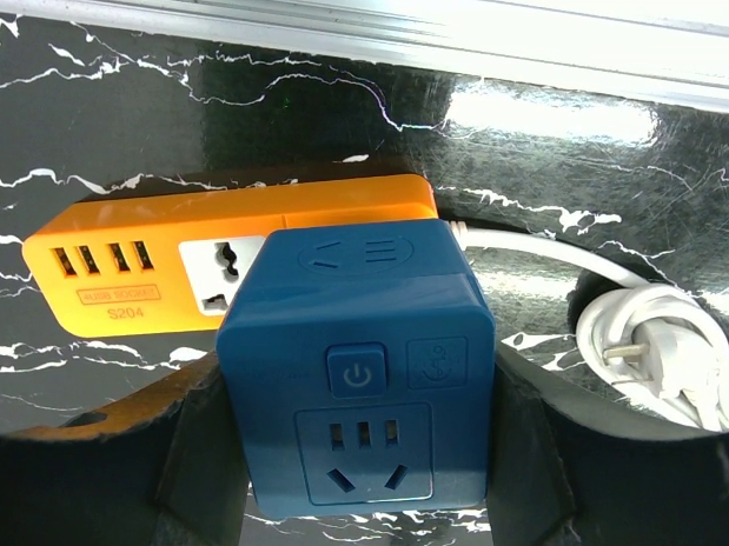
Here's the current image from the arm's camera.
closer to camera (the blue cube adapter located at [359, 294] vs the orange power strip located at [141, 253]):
the blue cube adapter
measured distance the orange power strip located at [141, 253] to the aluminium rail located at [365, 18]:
11.9 cm
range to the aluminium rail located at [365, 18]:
16.1 cm
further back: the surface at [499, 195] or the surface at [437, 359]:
the surface at [499, 195]
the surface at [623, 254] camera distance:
20.4 cm
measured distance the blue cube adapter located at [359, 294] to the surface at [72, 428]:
5.7 cm
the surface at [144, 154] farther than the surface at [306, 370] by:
8.7 cm
